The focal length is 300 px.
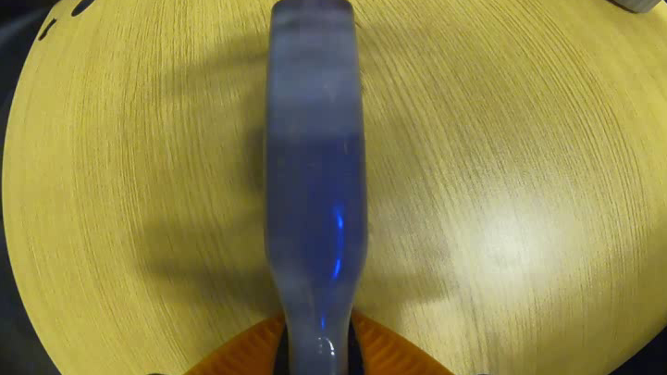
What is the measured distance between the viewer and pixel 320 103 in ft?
0.29

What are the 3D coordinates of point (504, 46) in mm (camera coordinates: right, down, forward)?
(100, -91, 131)

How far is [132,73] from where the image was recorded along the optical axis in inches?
5.71

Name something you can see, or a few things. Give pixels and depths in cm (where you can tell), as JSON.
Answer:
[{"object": "small grey broom", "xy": [315, 158]}, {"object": "wooden desktop", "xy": [515, 148], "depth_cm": 13.2}]

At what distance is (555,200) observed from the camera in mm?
130

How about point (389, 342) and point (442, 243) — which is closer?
point (389, 342)

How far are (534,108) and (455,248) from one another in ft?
0.32

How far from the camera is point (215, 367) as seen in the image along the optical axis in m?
0.07

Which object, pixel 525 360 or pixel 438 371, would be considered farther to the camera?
pixel 525 360

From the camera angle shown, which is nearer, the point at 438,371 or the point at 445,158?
the point at 438,371

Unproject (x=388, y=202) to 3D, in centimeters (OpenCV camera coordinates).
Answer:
(2.5, 0.8, 13.6)

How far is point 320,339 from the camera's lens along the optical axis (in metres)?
0.08

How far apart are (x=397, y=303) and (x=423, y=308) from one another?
0.57 inches

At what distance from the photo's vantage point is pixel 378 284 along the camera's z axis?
0.14 metres

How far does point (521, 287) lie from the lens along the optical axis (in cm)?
13.1

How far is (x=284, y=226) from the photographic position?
0.09 m

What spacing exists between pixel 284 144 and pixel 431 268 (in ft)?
0.32

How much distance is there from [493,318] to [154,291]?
0.20 m
